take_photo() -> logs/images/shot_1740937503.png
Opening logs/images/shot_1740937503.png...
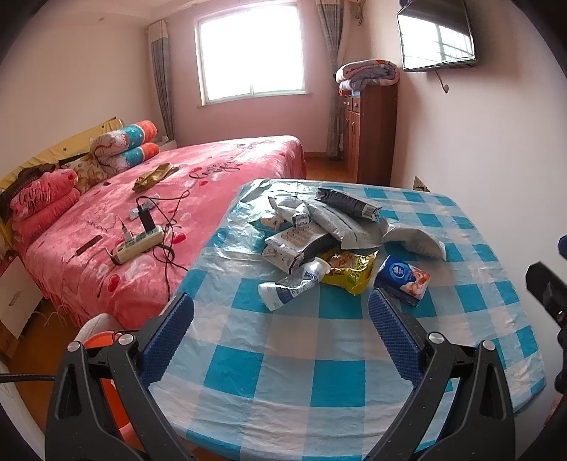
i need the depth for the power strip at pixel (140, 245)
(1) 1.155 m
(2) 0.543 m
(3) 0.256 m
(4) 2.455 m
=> 2
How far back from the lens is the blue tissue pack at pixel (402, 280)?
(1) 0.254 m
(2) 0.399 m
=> 1
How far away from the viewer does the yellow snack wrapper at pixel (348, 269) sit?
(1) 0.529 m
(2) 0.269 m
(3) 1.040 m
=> 2
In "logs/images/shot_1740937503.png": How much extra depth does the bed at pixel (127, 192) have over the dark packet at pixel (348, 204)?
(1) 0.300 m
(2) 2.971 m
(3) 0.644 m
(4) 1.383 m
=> 3
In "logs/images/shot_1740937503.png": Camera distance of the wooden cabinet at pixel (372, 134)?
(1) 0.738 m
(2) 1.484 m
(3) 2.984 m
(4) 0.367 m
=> 2
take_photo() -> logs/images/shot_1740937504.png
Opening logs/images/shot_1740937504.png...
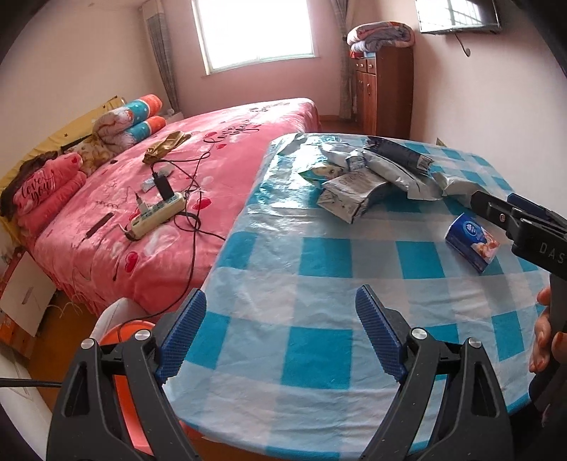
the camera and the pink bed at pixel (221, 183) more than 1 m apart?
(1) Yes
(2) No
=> 2
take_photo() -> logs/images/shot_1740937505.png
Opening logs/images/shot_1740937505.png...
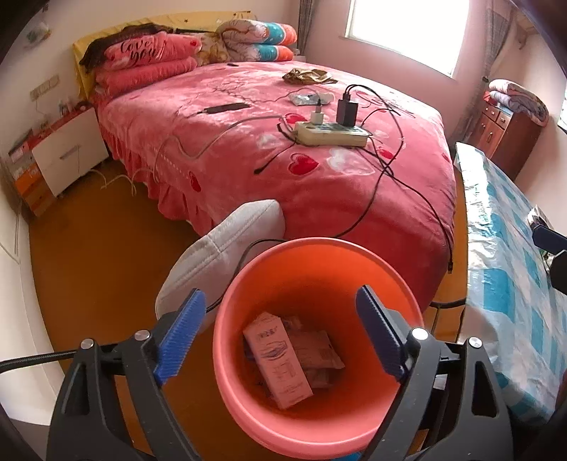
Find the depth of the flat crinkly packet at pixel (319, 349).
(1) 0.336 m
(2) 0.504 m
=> 1
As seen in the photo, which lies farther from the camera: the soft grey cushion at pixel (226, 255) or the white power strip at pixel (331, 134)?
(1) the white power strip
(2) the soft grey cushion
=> 1
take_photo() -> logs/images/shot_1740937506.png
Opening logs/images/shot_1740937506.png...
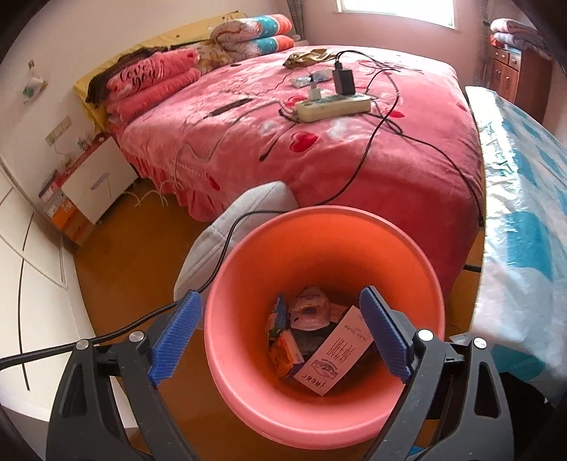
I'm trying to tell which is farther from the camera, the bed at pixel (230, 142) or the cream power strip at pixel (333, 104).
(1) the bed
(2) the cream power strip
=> 1
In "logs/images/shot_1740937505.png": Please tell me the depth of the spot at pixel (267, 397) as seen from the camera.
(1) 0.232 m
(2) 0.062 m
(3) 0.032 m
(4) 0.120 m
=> 1
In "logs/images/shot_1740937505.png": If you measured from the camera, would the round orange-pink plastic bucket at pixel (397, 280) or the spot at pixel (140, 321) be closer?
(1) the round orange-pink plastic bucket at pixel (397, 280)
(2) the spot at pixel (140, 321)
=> 1
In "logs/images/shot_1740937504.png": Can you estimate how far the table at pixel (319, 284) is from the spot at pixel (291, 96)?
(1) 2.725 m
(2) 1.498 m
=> 1
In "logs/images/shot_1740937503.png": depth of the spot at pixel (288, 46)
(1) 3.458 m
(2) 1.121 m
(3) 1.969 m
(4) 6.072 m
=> 3
